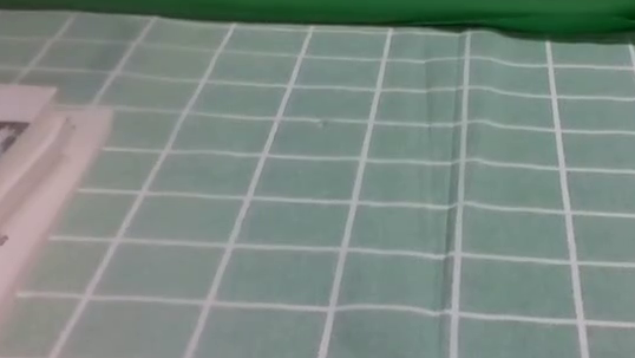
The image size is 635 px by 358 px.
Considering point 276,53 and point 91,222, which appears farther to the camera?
point 276,53

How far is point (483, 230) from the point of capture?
16.64 inches

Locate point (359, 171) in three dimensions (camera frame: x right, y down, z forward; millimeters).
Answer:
(18, -3, 464)

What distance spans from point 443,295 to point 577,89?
18.6cm

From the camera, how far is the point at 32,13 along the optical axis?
2.040 feet

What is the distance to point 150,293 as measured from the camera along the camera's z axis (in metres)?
0.393

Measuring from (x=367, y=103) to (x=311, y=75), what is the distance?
0.042m

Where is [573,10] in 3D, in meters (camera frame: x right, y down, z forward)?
(0.144, -0.096, 0.595)

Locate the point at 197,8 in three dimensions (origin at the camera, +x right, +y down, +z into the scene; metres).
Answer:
(-0.067, -0.096, 0.620)

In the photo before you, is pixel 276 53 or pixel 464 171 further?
pixel 276 53

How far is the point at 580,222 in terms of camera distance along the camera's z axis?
1.397 ft

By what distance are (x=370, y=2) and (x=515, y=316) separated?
280mm

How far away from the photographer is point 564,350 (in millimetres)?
358

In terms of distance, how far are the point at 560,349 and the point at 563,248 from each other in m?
0.063

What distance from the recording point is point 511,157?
471 millimetres

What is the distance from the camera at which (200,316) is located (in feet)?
1.251

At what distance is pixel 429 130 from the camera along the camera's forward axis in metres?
0.495

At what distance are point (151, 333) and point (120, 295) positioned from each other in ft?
0.087

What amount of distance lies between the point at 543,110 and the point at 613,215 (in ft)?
0.311

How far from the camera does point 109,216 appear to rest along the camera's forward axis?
439 mm
